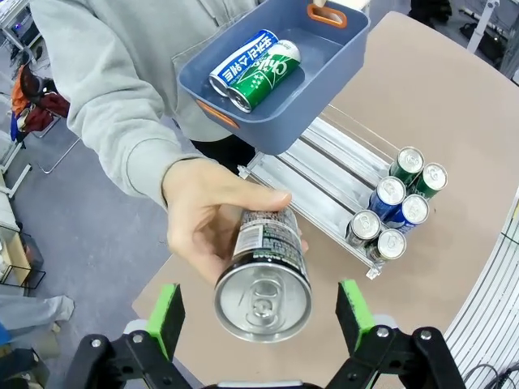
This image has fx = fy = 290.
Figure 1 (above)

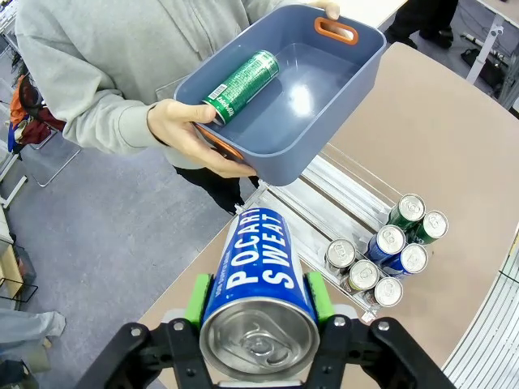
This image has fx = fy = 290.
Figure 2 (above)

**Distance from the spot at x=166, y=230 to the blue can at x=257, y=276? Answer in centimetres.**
approx. 163.6 cm

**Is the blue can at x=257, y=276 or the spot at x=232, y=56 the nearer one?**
the blue can at x=257, y=276

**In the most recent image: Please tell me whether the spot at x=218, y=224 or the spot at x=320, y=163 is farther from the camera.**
the spot at x=218, y=224

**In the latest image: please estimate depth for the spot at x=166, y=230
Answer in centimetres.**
approx. 165.0 cm

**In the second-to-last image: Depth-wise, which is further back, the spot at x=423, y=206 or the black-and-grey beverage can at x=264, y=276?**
the spot at x=423, y=206

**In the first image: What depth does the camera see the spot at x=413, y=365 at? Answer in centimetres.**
approx. 8.4 cm

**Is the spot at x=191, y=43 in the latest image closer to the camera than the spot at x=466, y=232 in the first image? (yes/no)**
yes

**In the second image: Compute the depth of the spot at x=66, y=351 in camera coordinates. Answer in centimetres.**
approx. 142.4 cm

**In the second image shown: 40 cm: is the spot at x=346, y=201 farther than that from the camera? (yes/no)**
yes

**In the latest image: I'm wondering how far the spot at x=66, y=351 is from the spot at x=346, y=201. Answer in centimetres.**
approx. 193.9 cm

